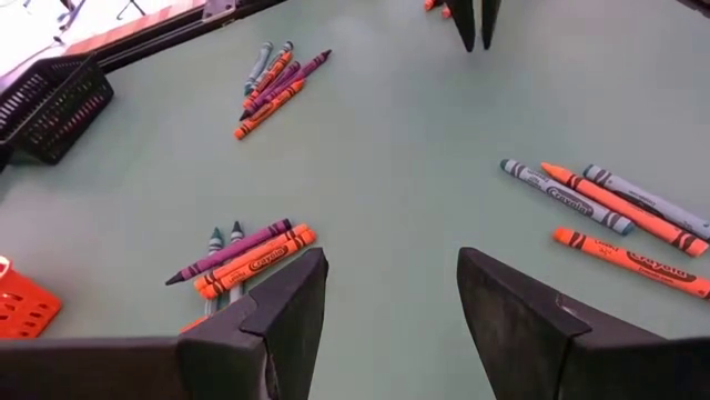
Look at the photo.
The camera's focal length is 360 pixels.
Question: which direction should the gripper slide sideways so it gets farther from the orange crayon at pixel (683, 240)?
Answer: left

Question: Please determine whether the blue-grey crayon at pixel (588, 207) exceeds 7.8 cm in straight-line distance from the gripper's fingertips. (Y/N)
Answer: Y

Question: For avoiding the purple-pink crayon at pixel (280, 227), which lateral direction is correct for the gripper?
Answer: right

